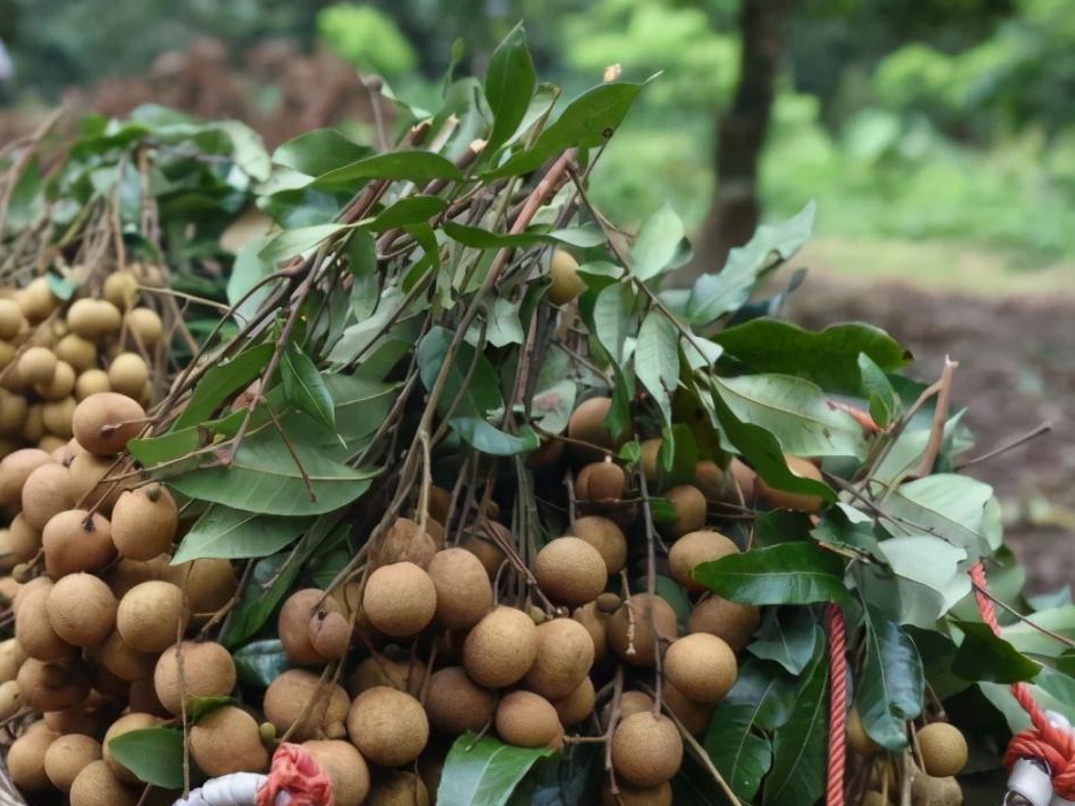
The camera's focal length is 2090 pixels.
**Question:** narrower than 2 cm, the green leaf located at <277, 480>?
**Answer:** nope

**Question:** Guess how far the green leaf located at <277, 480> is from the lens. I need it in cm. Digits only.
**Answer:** 78.7

